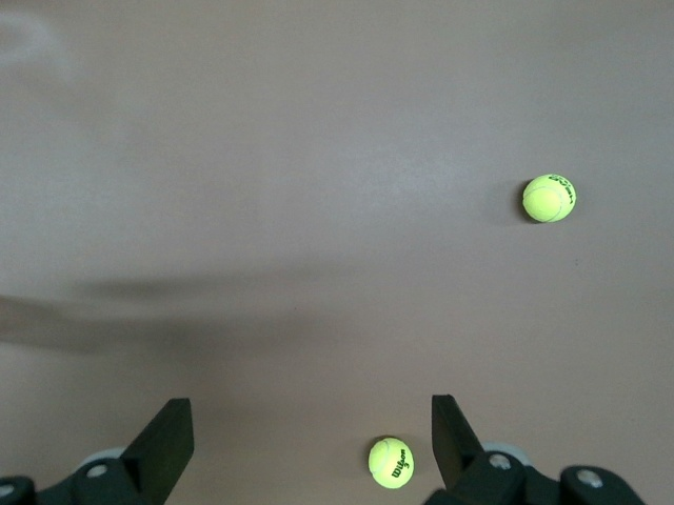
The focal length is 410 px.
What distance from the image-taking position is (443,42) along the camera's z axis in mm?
582

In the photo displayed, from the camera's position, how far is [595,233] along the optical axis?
60.4 centimetres

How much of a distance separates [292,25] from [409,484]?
72.8 centimetres

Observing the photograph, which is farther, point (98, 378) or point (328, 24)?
point (98, 378)

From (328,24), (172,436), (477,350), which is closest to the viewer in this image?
(172,436)

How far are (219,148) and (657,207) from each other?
655mm

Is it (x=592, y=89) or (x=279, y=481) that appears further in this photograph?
(x=279, y=481)

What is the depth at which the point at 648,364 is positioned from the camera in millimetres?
622

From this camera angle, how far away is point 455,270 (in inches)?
24.21

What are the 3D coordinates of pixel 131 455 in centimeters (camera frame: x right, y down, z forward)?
(-5.8, 5.6, 11.3)

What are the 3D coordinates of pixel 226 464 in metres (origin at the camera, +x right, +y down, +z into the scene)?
(-0.182, 0.341, 0.655)

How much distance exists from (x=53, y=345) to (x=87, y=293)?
0.345ft

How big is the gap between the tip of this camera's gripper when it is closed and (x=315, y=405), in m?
0.511

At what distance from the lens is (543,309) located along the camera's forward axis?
618mm

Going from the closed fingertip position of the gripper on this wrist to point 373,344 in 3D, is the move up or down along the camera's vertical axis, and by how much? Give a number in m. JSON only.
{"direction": "down", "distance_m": 0.080}

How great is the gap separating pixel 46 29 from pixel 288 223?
0.451 metres

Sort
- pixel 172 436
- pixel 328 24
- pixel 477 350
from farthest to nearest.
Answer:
1. pixel 477 350
2. pixel 328 24
3. pixel 172 436

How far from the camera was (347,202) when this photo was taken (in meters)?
0.608

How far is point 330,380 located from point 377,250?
0.216m

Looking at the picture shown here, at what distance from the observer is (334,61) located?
23.14 inches

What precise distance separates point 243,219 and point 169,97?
0.210 meters

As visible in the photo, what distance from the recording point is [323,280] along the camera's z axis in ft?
2.037

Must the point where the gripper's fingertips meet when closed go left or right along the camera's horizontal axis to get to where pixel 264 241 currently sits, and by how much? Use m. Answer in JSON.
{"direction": "left", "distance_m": 0.102}

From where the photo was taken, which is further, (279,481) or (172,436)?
(279,481)

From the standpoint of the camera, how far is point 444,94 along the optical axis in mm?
589

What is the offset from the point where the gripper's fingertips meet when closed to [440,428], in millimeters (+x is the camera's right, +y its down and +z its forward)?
(46, 0, -24)

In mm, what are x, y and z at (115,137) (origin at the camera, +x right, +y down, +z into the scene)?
(-336, -175, 605)
